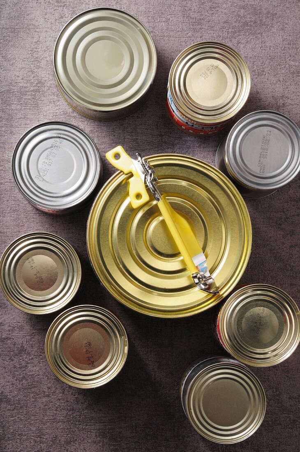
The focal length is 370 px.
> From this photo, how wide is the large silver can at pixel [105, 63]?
99 mm
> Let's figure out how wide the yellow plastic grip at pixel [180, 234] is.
18 mm
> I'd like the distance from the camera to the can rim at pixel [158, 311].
342 mm
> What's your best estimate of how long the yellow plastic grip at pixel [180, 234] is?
76 mm
